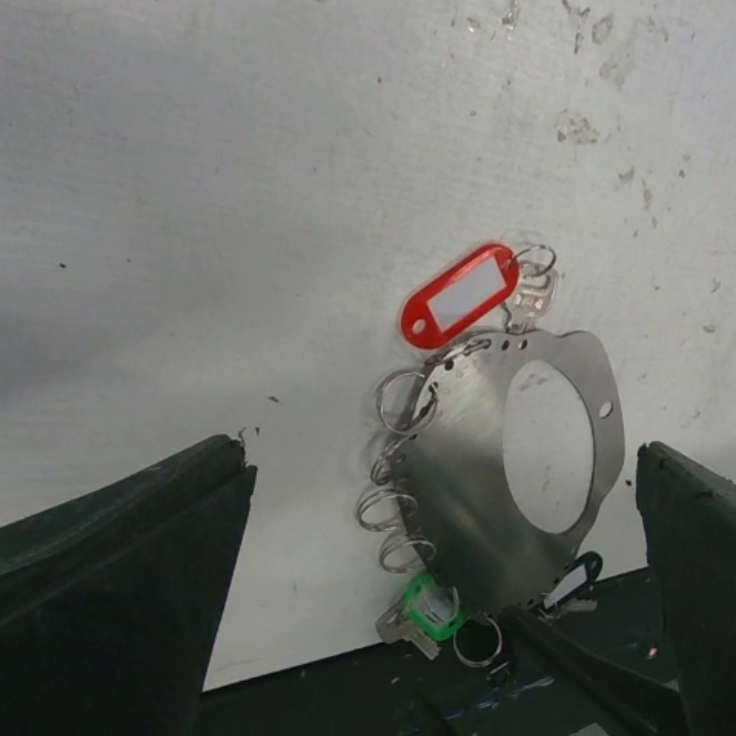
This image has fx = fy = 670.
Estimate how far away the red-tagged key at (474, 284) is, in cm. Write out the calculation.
True size ~ 5.0 cm
Opposite edges: (405, 337), (514, 255)
Apparent size = sqrt((514 - 405)**2 + (337 - 255)**2) = 136 px
Depth = focal length * true size / apparent size = 670 * 5.0 / 136 = 24.6 cm
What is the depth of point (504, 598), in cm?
32.7
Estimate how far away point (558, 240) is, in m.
0.250
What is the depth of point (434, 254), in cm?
22.1
